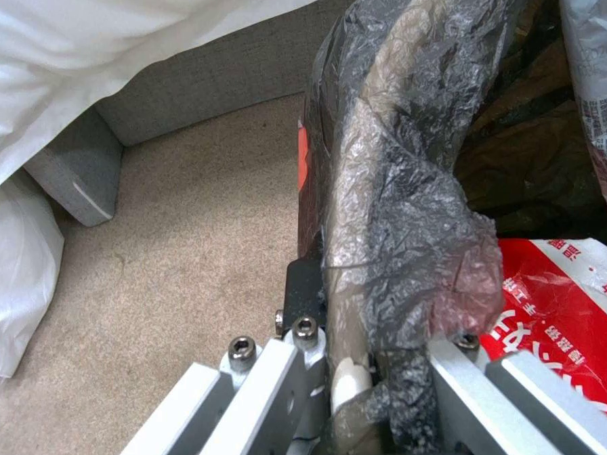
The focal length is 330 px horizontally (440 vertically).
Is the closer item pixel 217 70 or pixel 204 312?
pixel 204 312

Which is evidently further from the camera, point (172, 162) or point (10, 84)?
point (172, 162)

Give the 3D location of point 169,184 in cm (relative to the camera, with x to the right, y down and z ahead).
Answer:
(-21.4, -5.2, 53.5)

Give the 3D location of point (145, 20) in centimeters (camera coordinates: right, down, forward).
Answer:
(-15.4, -15.2, 32.3)

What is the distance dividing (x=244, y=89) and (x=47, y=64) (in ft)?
0.873

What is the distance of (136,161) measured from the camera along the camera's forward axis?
0.579 m

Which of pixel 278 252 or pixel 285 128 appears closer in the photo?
pixel 278 252

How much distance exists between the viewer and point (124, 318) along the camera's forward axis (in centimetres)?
44.7

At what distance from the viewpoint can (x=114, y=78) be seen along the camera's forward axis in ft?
1.261

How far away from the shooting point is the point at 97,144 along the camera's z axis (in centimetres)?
53.0

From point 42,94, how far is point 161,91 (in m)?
0.189

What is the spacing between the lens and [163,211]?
0.514 m

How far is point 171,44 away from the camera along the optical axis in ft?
1.195

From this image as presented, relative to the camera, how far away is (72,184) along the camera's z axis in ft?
1.559

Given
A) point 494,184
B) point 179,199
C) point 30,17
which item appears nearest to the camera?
point 494,184

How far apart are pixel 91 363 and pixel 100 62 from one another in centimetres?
28.0

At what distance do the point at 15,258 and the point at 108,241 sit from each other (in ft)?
0.358

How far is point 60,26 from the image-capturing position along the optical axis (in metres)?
0.312

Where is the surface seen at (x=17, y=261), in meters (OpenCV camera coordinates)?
(-0.377, 0.034, 0.442)

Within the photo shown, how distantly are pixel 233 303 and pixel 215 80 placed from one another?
0.911 feet

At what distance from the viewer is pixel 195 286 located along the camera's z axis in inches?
17.41

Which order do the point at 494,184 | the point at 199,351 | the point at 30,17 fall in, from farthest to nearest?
the point at 199,351 > the point at 30,17 > the point at 494,184

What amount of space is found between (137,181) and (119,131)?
0.282 feet
